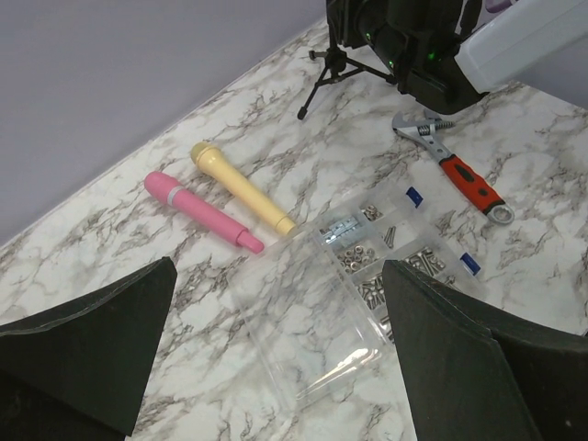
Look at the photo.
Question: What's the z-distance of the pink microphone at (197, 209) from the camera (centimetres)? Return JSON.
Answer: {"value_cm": 54.6}

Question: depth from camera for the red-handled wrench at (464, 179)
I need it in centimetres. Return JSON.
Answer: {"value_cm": 52.7}

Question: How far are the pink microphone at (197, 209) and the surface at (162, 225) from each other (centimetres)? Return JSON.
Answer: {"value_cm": 7.9}

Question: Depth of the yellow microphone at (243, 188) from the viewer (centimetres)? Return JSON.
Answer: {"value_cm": 55.4}

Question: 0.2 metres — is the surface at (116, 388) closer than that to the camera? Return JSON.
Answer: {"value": true}

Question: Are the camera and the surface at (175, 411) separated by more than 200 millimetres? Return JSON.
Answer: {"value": true}

